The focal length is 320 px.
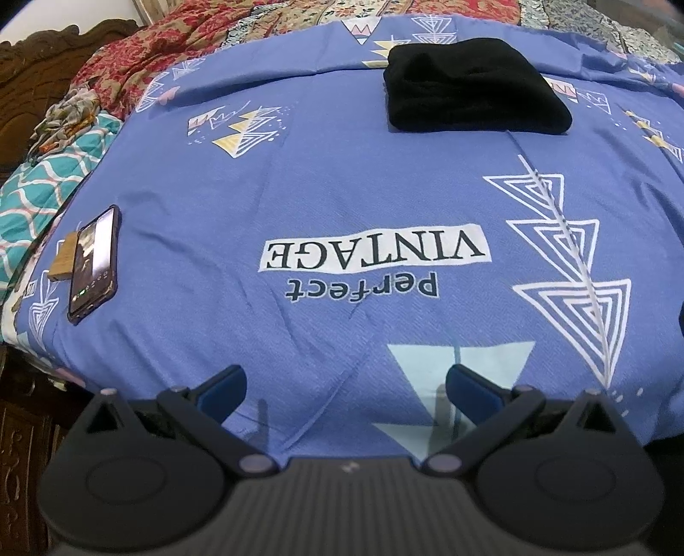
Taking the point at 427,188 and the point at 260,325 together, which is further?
the point at 427,188

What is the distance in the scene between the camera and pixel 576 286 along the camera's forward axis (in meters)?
0.17

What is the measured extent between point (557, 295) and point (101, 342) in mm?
341

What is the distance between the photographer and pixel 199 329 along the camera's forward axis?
19.6cm

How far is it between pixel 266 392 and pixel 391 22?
2.021ft

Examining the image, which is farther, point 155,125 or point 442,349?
point 155,125

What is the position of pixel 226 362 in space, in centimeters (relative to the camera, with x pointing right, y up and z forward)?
(-7.6, -4.2, 18.1)

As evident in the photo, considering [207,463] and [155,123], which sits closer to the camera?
[207,463]

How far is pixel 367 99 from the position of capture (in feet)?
1.16

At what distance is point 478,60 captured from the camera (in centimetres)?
27.1

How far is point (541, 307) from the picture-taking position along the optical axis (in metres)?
0.17

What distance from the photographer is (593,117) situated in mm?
270

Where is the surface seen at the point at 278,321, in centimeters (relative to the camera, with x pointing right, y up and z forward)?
(-4.4, -1.6, 19.0)

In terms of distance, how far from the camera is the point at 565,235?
19.0 centimetres

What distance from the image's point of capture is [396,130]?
0.30m

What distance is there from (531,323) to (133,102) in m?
0.88

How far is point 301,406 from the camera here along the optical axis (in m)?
0.16

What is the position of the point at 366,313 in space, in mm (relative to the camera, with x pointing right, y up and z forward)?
(9, -11, 184)

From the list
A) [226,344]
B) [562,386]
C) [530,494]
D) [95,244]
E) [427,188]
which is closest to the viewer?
[530,494]

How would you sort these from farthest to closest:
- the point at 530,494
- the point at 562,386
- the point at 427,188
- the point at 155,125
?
the point at 155,125
the point at 427,188
the point at 562,386
the point at 530,494

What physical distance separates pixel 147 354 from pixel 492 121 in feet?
1.21

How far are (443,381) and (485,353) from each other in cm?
2.8

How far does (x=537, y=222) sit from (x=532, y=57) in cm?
40.2
